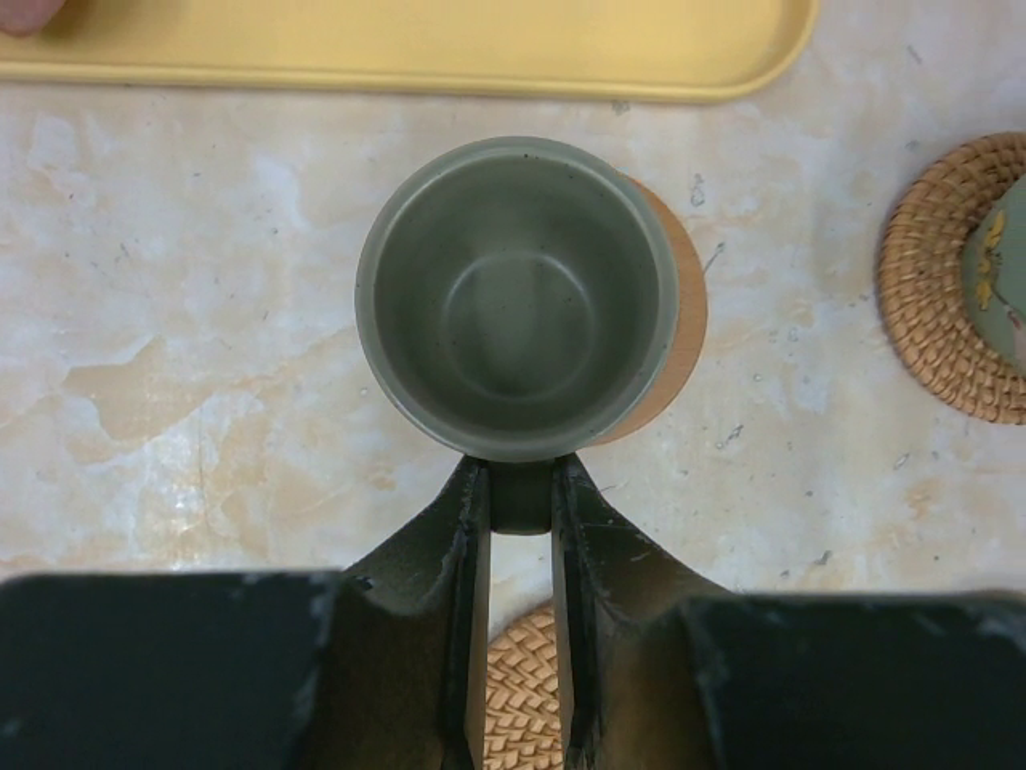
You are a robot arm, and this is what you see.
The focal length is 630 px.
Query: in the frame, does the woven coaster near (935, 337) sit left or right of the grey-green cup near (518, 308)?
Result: right
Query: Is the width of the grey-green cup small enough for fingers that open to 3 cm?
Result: nope
